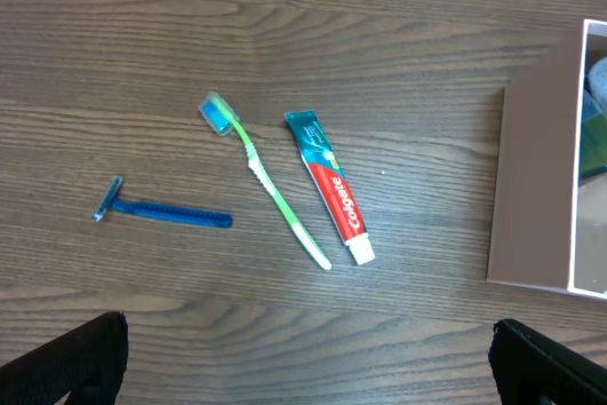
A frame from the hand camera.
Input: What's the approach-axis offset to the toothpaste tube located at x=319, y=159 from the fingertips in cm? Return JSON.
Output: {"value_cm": 23.1}
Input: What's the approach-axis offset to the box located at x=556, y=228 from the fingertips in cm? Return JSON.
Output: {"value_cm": 13.3}
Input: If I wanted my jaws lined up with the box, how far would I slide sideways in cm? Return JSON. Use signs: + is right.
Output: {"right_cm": 15.6}
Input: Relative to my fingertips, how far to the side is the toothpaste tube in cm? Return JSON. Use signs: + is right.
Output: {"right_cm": 0.7}
